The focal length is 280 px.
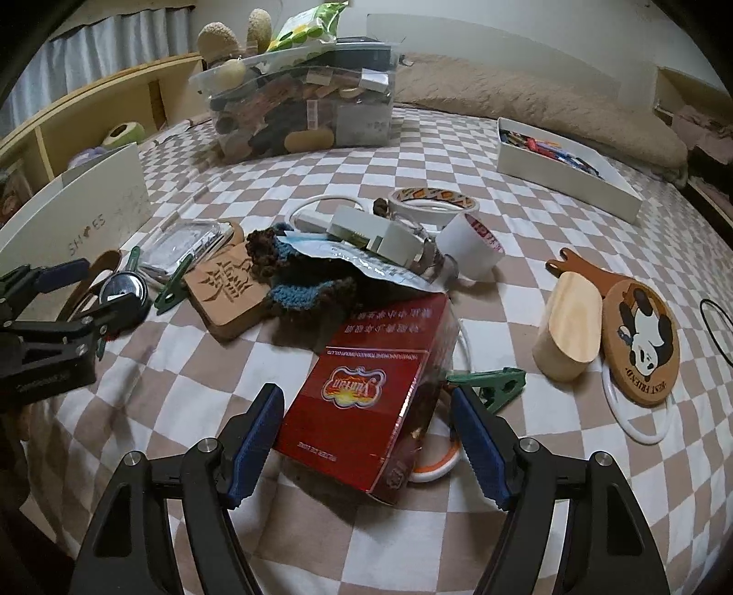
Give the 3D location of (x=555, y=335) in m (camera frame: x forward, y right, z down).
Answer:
(0.134, 0.104, 0.011)

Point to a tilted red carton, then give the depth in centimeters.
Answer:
(367, 398), 10.3 centimeters

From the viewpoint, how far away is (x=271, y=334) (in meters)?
0.168

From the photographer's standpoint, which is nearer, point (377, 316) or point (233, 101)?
point (377, 316)

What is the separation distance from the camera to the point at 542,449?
67mm

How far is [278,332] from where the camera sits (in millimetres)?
169

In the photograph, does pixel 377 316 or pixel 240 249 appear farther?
pixel 240 249

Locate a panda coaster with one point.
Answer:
(642,339)

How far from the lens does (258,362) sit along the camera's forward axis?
15.4cm

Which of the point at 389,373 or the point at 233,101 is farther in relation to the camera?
the point at 233,101

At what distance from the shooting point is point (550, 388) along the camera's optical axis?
137mm

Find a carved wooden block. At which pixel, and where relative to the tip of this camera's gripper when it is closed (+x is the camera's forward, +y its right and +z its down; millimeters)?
(229,293), offset (41, -93, -51)

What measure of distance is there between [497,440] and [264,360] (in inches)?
5.07

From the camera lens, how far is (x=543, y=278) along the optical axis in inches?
7.84

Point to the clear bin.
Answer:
[303, 105]

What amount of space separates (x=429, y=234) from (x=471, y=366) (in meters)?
0.113

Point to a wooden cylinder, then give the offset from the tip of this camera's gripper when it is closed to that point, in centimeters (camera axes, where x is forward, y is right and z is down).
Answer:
(568,330), offset (0.7, 11.6, -2.8)

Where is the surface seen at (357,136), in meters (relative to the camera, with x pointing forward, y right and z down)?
(0.431, -0.021, -0.319)

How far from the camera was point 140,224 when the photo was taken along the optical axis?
0.281 meters

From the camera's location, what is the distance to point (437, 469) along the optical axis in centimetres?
10.8

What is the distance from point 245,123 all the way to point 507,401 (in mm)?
543

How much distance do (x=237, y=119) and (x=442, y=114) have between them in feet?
1.910
